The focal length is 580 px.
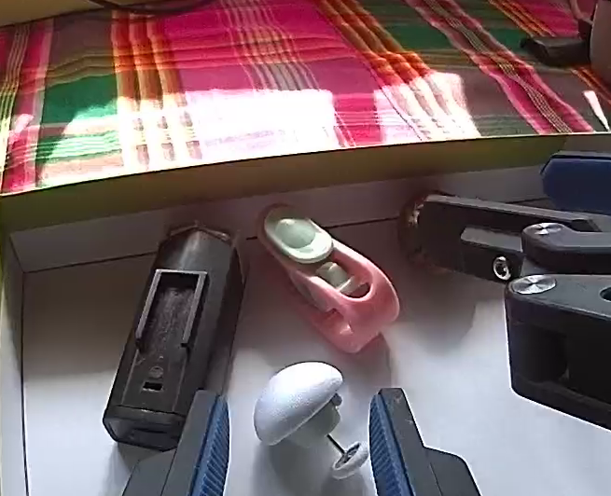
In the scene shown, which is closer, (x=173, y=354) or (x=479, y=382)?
(x=173, y=354)

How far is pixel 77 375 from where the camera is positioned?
6.05 inches

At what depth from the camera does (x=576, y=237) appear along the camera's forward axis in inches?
3.88

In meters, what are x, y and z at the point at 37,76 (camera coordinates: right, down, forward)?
(-0.135, -0.087, 0.259)

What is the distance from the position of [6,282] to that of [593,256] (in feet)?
0.497

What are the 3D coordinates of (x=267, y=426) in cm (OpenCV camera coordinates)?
(-0.9, 4.3, 13.4)

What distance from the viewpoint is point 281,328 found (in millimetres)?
173

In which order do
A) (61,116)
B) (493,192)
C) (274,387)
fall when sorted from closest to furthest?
(274,387), (493,192), (61,116)

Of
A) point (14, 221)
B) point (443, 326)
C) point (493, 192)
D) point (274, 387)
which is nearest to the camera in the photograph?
point (274, 387)

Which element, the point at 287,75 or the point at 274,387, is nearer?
the point at 274,387

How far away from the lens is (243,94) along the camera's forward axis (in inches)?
10.15

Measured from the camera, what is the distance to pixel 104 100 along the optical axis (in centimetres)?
24.6

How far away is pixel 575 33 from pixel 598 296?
37.9 cm

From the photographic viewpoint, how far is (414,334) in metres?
0.177

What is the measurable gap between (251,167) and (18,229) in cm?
7.5

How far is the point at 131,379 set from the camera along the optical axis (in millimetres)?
136

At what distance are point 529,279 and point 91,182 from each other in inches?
4.93

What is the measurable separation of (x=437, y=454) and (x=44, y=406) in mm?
110

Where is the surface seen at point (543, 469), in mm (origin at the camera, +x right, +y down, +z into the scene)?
(70, 64, 149)

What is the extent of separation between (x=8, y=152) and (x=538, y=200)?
0.726ft

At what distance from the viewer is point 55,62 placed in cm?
26.9

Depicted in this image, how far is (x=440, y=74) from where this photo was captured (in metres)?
0.286

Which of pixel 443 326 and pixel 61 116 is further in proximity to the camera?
pixel 61 116
